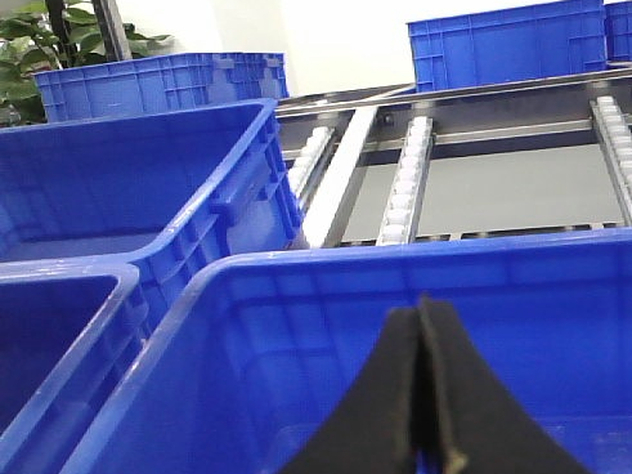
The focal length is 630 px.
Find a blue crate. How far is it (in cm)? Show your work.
Position in the image: (550, 39)
Endpoints: (413, 57), (603, 32)
Apparent size = √((603 - 413)² + (57 - 32)²) = 192 px
Real size ≈ 42.4 cm
Distance = focal length × real size / apparent size = 630 × 42.4 / 192 = 139.1 cm
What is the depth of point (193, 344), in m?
0.41
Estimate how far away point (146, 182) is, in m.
0.82
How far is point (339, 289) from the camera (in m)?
0.44
